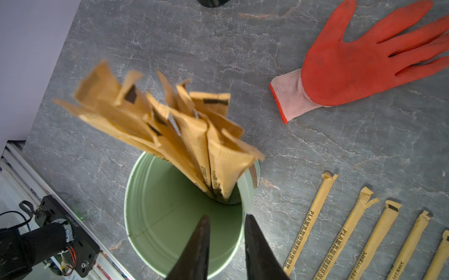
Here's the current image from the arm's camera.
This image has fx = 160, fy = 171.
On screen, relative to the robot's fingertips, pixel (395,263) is lower.
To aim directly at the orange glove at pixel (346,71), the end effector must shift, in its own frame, up.
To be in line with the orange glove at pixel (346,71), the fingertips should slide 17 cm right.
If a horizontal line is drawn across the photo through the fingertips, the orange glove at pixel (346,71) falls above it.
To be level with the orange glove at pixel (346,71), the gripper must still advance 17 cm.
